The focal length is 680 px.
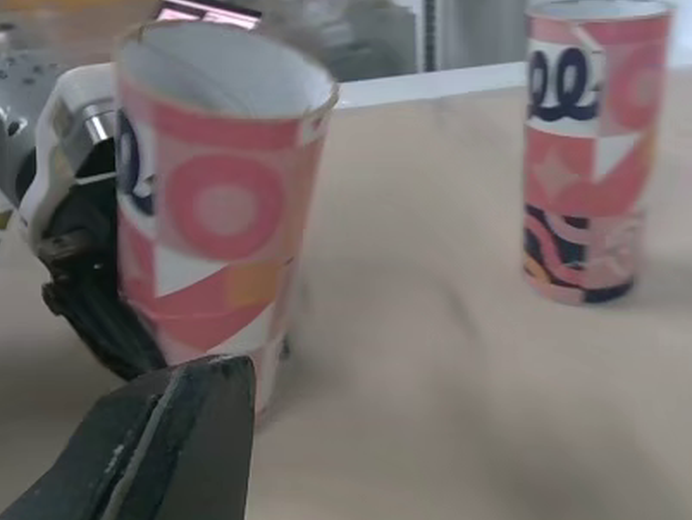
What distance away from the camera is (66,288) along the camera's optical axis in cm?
29.2

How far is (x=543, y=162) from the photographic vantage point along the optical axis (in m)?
0.34

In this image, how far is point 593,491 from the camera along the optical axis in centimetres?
23.6

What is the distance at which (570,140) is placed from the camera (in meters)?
0.32

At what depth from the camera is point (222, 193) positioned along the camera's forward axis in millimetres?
222

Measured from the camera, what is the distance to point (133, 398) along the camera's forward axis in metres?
0.08

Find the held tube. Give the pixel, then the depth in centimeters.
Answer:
(216,228), 23.0 centimeters

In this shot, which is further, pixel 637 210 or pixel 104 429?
pixel 637 210

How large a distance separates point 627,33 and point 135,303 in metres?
0.24

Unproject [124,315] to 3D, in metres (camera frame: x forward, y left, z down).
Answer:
(0.276, 0.088, 0.023)

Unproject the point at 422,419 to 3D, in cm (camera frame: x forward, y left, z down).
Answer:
(28.4, -3.3, 6.9)

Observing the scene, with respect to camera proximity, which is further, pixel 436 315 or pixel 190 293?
pixel 436 315

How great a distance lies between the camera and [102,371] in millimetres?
342

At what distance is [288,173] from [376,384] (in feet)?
0.40

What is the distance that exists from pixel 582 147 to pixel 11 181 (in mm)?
267

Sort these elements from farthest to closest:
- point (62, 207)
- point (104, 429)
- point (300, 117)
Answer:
point (62, 207) > point (300, 117) > point (104, 429)

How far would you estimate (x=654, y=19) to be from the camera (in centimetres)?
29.5
